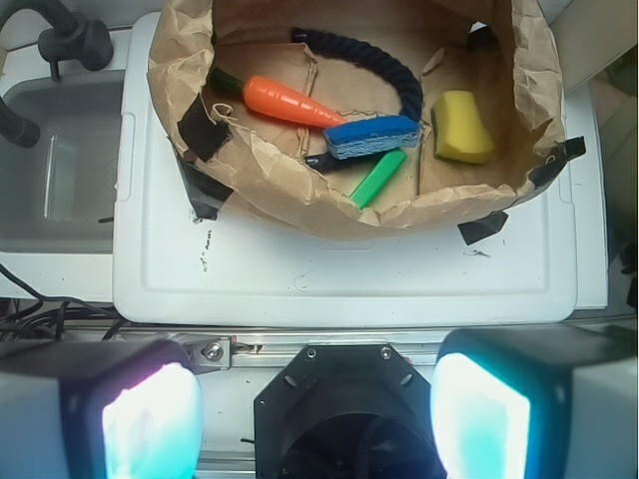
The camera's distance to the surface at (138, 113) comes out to 30 cm.
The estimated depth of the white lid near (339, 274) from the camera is 28 cm.
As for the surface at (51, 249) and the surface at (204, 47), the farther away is the surface at (51, 249).
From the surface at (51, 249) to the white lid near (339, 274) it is 27 cm.
